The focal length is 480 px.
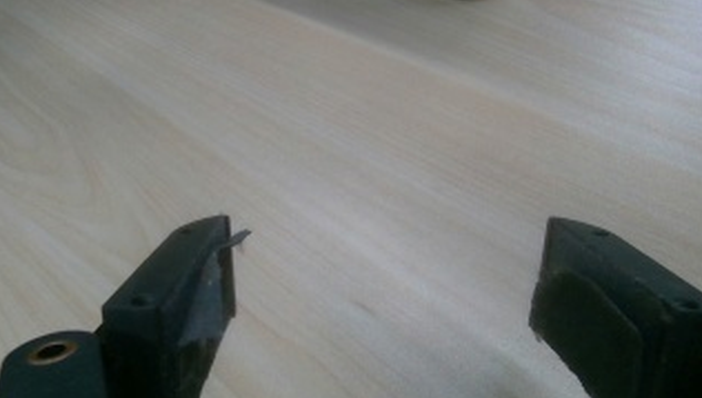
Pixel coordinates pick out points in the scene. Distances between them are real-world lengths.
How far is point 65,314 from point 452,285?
13.0cm

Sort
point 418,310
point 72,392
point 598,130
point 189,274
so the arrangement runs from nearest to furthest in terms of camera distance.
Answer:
point 72,392 < point 189,274 < point 418,310 < point 598,130

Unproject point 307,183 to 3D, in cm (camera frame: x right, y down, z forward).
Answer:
(-1.5, -0.5, 17.1)

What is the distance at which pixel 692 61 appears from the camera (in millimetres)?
166

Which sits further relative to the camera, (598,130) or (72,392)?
(598,130)

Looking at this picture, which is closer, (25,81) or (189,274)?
(189,274)

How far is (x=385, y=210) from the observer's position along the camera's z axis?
0.158 m

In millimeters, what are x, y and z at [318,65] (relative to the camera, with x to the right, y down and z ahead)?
(-14, -56, 206)

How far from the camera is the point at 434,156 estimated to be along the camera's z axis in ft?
0.546

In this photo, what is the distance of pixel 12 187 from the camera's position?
0.205 meters

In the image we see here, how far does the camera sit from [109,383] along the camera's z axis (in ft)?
0.212

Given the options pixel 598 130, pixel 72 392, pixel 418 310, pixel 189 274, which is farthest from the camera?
pixel 598 130

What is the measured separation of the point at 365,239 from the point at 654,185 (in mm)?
87

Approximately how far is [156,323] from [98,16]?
0.262 metres

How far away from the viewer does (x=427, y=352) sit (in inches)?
5.13

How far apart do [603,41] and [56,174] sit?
0.736ft

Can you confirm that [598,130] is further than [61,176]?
No

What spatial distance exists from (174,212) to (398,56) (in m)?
0.107

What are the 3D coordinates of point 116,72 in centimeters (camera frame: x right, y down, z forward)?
(-11.5, -6.2, 23.5)

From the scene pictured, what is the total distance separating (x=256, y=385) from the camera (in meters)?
0.135

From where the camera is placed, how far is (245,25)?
23.3 centimetres

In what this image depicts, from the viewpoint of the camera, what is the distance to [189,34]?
239mm

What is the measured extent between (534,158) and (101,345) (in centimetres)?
13.6
